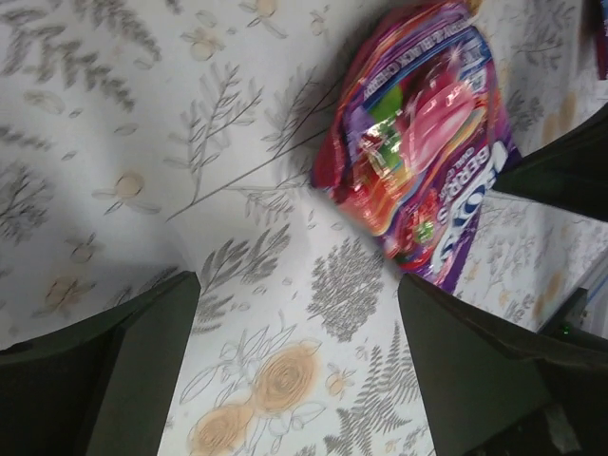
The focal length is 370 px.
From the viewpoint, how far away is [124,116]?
12.4 cm

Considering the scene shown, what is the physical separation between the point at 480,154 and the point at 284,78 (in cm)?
12.6

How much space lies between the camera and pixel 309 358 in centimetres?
20.5

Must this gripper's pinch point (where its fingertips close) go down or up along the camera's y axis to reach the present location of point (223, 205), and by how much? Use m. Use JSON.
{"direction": "up", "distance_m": 0.030}

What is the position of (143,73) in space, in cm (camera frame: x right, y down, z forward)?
(-5.5, -5.4, 12.4)

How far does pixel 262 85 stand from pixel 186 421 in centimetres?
15.0

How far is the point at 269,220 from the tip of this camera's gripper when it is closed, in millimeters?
33

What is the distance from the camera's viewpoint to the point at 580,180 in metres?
0.25

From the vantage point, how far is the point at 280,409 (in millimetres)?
200

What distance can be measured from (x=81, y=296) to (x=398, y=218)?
14.3 cm

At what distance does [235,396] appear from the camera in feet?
0.59

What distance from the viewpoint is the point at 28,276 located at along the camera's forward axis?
0.12 m

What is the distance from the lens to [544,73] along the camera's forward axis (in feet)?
1.00

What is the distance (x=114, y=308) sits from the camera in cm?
10.3

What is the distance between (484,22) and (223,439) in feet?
0.95

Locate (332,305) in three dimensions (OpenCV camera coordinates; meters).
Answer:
(0.015, 0.040, 0.206)

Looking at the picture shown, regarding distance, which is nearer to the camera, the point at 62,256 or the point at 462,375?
the point at 462,375

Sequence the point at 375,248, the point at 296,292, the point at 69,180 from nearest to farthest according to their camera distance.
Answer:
the point at 69,180 → the point at 296,292 → the point at 375,248

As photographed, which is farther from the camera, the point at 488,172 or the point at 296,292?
the point at 488,172

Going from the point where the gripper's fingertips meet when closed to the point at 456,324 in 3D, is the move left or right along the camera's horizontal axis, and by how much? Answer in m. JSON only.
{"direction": "right", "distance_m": 0.043}

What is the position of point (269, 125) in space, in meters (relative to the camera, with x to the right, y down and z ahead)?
(-0.016, -0.046, 0.158)

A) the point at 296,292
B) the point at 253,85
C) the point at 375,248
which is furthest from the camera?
the point at 375,248

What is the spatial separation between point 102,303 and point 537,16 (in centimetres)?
34.4

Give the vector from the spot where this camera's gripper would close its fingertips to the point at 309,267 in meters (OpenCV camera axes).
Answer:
(0.006, -0.001, 0.041)

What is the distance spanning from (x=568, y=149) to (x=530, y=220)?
12.1 centimetres

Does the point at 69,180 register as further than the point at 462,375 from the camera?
Yes

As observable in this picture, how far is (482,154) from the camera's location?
0.22 meters
